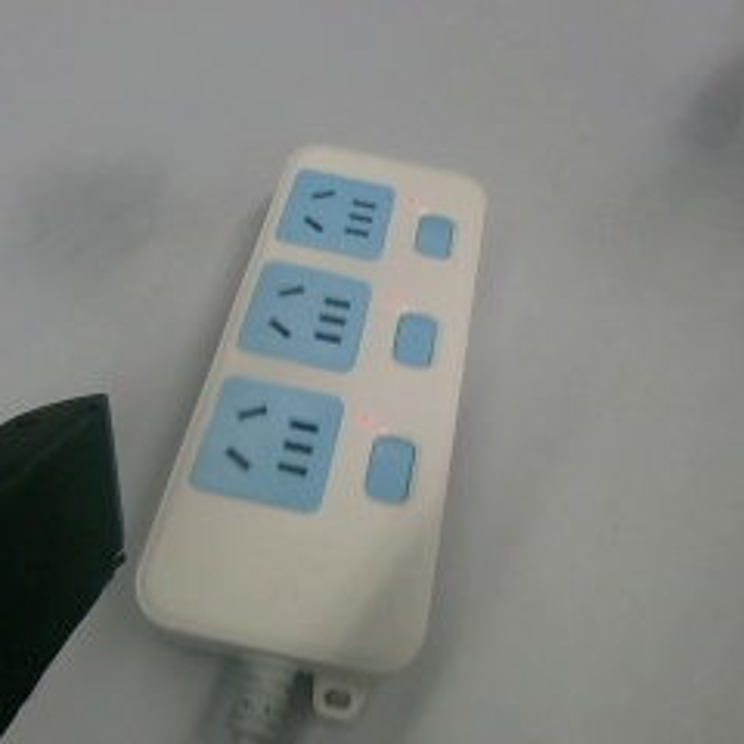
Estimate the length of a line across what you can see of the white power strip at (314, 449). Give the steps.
Actual span ≈ 7.1 cm
Edge pixels: (188, 431), (449, 469)
Apparent span = √((449 - 188)² + (469 - 431)²) = 264 px
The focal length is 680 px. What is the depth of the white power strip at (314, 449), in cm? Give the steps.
Distance = focal length × actual span / apparent span = 680 × 7.1 / 264 = 18.3 cm
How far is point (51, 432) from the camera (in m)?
0.077
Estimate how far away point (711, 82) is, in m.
0.332
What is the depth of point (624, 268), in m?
0.265
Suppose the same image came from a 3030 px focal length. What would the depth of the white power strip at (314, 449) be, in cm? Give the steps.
Distance = focal length × actual span / apparent span = 3030 × 7.1 / 264 = 81.5 cm
